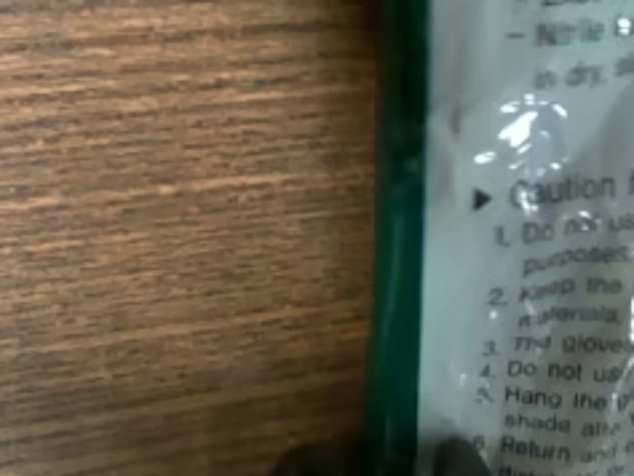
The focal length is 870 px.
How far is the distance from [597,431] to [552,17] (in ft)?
0.152

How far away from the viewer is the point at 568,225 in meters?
0.085

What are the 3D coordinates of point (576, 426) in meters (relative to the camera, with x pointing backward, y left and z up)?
(-0.094, -0.028, -0.020)

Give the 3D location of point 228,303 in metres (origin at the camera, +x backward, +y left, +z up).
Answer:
(-0.089, 0.009, -0.006)

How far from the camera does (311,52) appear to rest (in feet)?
0.261

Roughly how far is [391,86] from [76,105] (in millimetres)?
28

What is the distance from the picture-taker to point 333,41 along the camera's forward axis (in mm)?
79

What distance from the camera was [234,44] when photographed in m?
0.078

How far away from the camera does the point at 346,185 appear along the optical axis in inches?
3.38

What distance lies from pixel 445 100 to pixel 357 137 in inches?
0.39

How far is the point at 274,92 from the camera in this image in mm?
80

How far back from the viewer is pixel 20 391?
88 mm

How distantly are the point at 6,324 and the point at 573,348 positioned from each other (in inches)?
2.23

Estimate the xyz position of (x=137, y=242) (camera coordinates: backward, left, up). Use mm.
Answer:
(-84, 17, 0)

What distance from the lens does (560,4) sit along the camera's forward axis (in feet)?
0.247

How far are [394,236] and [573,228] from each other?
0.059 feet

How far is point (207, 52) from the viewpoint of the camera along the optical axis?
78 mm
